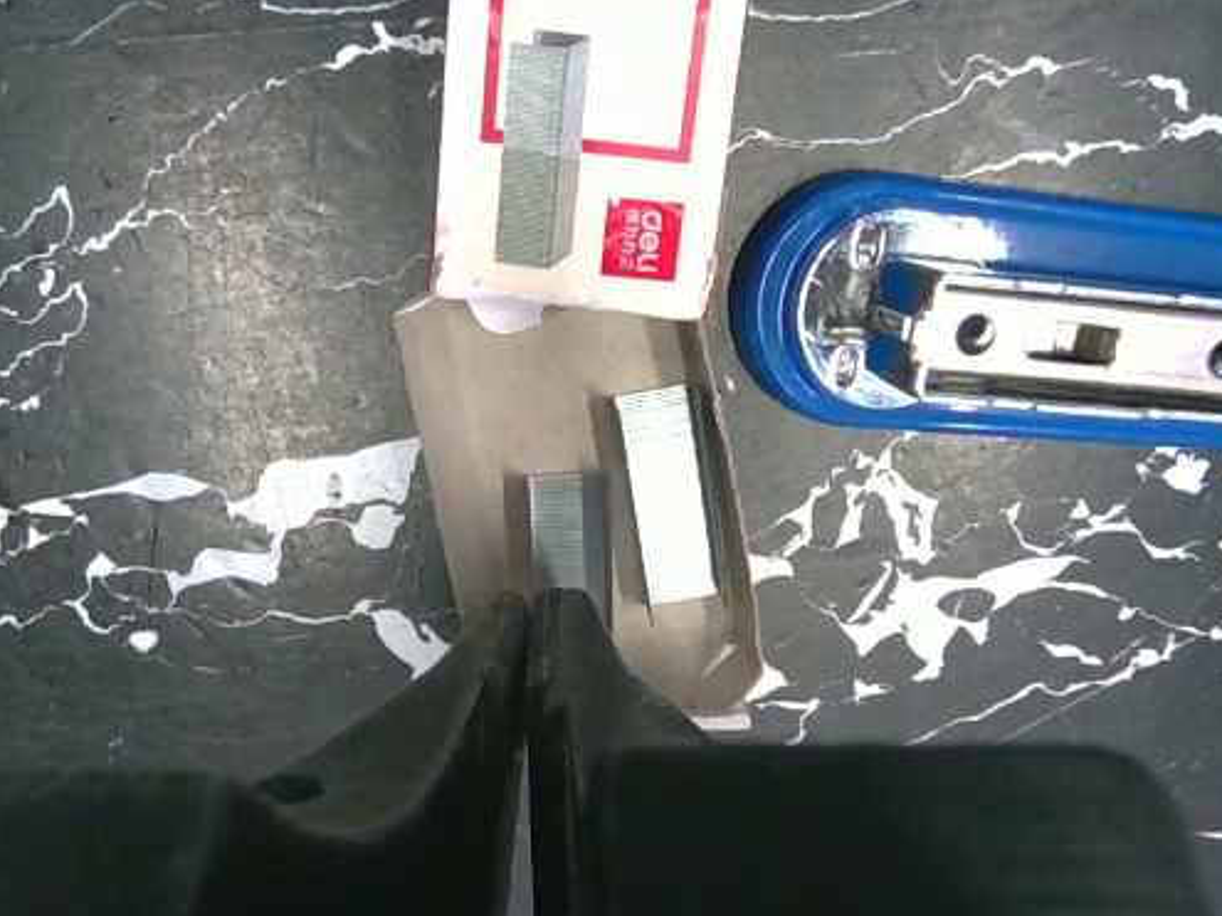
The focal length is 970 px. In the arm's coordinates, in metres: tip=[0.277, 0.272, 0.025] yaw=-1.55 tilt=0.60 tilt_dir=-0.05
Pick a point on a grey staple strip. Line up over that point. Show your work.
Grey staple strip: at (662, 420)
Where the gripper would land: (531, 601)
Offset right in the picture ≈ 0.020 m
Offset up in the picture ≈ 0.029 m
Picture right, in the arm's axes = (cos(yaw), sin(yaw)) = (cos(-1.55), sin(-1.55)) = (0.021, -1.000)
Picture up, in the arm's axes = (-sin(yaw), cos(yaw)) = (1.000, 0.021)
Move = offset right × picture right + offset up × picture up = 0.020 × (0.021, -1.000) + 0.029 × (1.000, 0.021) = (0.029, -0.019) m
New position = tip + move = (0.277, 0.272) + (0.029, -0.019) = (0.306, 0.253) m
Distance to move = √(0.029² + (-0.019)²) = 0.035 m
Lined up already (within 0.02 m)? 0.035 ≥ 0.02, so no
